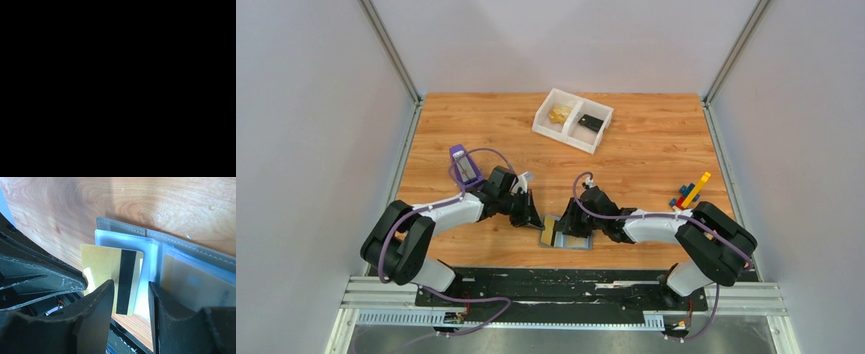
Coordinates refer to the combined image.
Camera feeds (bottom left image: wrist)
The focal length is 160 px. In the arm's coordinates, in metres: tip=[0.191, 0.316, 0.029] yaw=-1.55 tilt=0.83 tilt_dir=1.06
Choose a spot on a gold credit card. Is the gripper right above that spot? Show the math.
Gold credit card: at (105, 269)
Spot straight below the gripper: (133, 282)
Gap right in the image ≈ -0.019 m
Gap up in the image ≈ 0.013 m
Image right, in the arm's axes = (cos(yaw), sin(yaw)) = (cos(-1.55), sin(-1.55)) = (0.021, -1.000)
Image up, in the arm's axes = (-sin(yaw), cos(yaw)) = (1.000, 0.021)
Move = gap right × image right + gap up × image up = -0.019 × (0.021, -1.000) + 0.013 × (1.000, 0.021) = (0.013, 0.019) m
Goal = tip + move = (0.191, 0.316) + (0.013, 0.019) = (0.204, 0.335) m
Length of the move = √(0.013² + 0.019²) = 0.023 m
Lined up (within 0.02 m)? 0.023 ≥ 0.02, so no
